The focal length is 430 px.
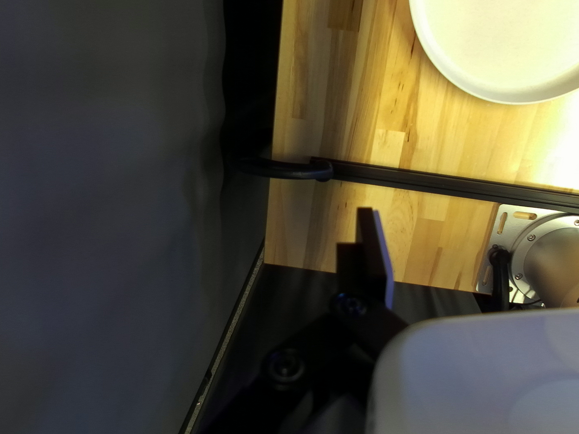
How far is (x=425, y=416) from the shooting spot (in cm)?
6.2

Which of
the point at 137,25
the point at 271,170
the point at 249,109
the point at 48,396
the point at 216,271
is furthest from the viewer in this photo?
the point at 216,271

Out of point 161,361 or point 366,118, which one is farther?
point 161,361

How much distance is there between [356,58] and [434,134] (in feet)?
0.410

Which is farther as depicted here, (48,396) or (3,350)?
(48,396)

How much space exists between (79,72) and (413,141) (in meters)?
0.342

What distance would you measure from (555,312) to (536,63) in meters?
0.461

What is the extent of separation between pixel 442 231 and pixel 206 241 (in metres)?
0.327

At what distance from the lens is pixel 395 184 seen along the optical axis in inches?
20.00

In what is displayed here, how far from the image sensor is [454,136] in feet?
1.584

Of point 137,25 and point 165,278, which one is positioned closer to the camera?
point 137,25

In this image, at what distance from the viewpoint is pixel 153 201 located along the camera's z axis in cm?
46.4

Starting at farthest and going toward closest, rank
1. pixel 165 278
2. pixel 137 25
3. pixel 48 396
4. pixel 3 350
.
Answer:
1. pixel 165 278
2. pixel 137 25
3. pixel 48 396
4. pixel 3 350

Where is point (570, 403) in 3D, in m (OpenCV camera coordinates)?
(0.041, 0.027, 0.059)

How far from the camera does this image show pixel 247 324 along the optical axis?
2.557 feet

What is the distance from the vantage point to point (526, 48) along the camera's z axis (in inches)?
17.19

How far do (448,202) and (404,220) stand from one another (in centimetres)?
5.8

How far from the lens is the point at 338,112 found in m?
0.493

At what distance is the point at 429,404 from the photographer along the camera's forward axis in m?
0.063

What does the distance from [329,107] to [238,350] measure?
0.474 m

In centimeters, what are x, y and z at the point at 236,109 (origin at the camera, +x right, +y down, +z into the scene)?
(-7.4, -15.1, 61.2)

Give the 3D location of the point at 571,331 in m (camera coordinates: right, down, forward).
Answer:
(0.049, 0.020, 0.070)

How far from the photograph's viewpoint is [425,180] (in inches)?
19.80
